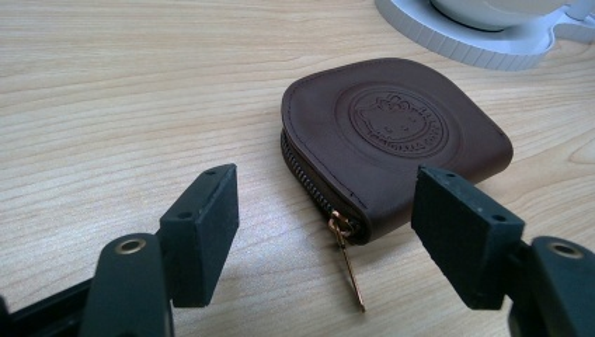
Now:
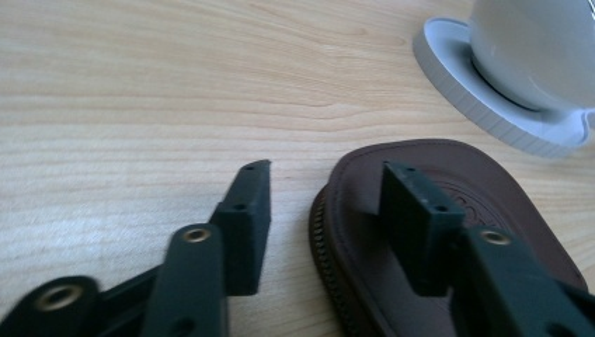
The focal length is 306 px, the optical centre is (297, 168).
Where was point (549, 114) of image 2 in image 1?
[512, 31]
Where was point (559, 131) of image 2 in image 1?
[523, 44]
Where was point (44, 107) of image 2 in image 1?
[78, 91]
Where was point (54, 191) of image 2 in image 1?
[96, 141]
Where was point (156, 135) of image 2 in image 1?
[160, 98]
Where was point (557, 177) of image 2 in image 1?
[522, 85]
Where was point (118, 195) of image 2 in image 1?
[140, 138]
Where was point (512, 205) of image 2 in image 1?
[449, 97]
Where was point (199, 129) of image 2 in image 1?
[192, 90]
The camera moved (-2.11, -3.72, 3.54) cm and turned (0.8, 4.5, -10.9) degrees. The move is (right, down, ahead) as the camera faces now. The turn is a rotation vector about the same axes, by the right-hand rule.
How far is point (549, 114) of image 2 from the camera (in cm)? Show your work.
Match in image 1: (512, 31)
Lens distortion: small
Corrected for the turn = (512, 31) rotated by (-0.8, -4.5, 10.9) degrees = (497, 81)
Disparity in x = 497 − 549 = -52 px
Pixels from centre = 497 − 297 = 200 px
Depth = (focal length × move right − pixels from centre × move ahead) ÷ disparity = (306 × (-2.11) − 200 × 3.54) ÷ (-52) = (-645.66 − 708) ÷ (-52) = -1353.66 ÷ (-52) = 26.0 cm
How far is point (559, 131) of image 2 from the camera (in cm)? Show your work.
Match in image 1: (523, 44)
Lens distortion: small
Corrected for the turn = (523, 44) rotated by (-0.8, -4.5, 10.9) degrees = (504, 96)
Disparity in x = 504 − 559 = -55 px
Pixels from centre = 504 − 297 = 207 px
Depth = (focal length × move right − pixels from centre × move ahead) ÷ disparity = (306 × (-2.11) − 207 × 3.54) ÷ (-55) = (-645.66 − 732.78) ÷ (-55) = -1378.44 ÷ (-55) = 25.1 cm
